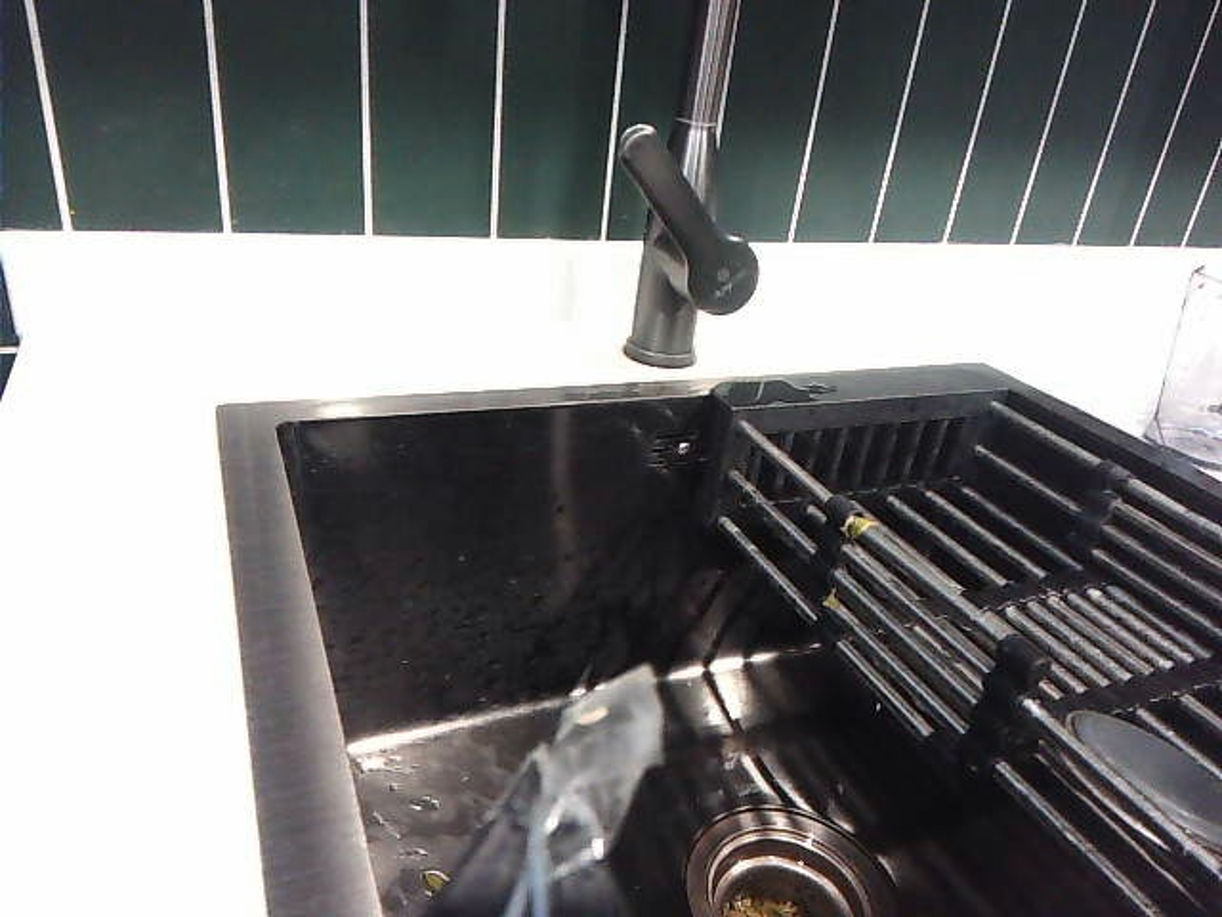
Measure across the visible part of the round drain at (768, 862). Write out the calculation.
Real size ≈ 10.4 cm
Edges: (688, 862), (877, 862)
Apparent size = 877 - 688 = 189 px
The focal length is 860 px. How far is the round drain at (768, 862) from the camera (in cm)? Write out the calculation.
Distance from the camera = focal length · real size / apparent size = 860 · 10.4 / 189 = 47.3 cm
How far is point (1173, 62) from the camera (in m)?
0.730
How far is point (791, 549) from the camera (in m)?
0.484
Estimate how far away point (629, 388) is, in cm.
49.5
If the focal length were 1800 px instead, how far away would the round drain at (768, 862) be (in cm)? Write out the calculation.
Distance from the camera = focal length · real size / apparent size = 1800 · 10.4 / 189 = 99.0 cm
